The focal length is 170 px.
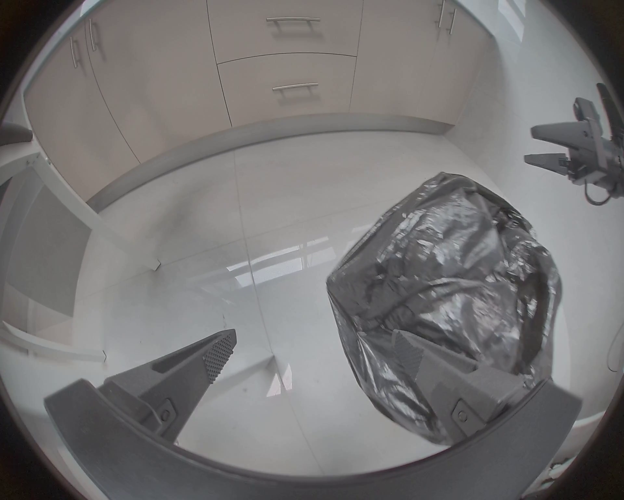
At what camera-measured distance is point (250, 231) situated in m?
0.41

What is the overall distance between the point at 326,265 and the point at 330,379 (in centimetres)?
23.1

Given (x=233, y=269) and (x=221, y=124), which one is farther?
(x=221, y=124)

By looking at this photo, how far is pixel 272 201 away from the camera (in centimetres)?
45.9

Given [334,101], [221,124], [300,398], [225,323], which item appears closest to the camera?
[300,398]

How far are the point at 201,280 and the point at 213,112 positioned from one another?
1.733 feet

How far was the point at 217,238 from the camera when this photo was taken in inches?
15.61

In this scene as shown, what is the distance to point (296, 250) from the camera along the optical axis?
38.6 centimetres

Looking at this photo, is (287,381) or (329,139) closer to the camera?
(287,381)

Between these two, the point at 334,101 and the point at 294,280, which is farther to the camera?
the point at 334,101

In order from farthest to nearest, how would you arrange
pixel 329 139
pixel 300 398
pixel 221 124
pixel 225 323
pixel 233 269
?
1. pixel 329 139
2. pixel 221 124
3. pixel 233 269
4. pixel 225 323
5. pixel 300 398

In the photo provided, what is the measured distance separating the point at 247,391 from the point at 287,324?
0.15m

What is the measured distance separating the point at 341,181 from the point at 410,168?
32.6cm

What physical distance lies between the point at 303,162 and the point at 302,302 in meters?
0.47

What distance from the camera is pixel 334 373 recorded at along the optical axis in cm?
26.5

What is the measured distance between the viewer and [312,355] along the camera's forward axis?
0.921 feet

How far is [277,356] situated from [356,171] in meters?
0.58

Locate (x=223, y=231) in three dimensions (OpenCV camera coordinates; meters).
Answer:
(-0.229, -0.049, 0.406)

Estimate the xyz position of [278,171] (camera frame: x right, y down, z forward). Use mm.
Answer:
(-111, -263, 523)

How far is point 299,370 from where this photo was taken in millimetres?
267

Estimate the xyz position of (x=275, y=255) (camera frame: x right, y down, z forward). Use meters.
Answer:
(-0.082, 0.011, 0.379)

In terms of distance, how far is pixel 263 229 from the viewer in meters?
0.41

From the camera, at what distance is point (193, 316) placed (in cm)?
30.3
